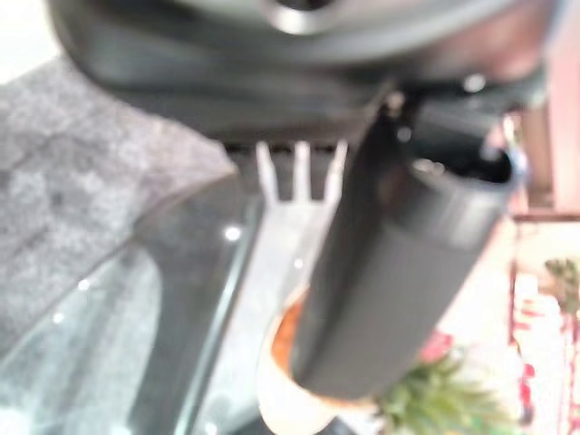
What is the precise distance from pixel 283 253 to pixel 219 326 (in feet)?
0.351

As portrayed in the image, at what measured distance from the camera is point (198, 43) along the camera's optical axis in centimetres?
4.0

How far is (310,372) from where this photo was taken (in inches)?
3.19

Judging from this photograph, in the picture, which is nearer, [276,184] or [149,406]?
[276,184]

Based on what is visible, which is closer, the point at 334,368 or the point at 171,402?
the point at 334,368

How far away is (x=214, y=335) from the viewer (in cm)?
27.2

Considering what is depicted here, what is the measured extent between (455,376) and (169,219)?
27.4 centimetres

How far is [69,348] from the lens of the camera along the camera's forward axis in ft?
0.643

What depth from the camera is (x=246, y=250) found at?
297 millimetres

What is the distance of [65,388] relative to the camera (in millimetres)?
194

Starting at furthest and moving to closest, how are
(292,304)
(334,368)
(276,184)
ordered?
(292,304)
(276,184)
(334,368)

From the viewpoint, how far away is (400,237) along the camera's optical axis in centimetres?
5.0

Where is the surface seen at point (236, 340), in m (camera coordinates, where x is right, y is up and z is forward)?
(-0.071, -0.117, 0.289)

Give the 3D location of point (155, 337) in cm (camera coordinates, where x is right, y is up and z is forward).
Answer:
(-12.7, -9.3, 23.6)

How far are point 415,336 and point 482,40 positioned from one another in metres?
0.059

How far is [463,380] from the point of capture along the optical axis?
0.218m

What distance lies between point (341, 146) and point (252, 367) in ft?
0.944

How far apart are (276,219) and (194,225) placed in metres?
0.097

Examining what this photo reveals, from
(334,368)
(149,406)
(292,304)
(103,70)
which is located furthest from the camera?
(292,304)

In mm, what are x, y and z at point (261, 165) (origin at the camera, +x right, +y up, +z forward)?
(-18, 28, 119)

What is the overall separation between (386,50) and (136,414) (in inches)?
11.77

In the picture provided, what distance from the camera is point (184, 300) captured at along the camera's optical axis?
0.253m

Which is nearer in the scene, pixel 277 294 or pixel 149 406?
pixel 149 406
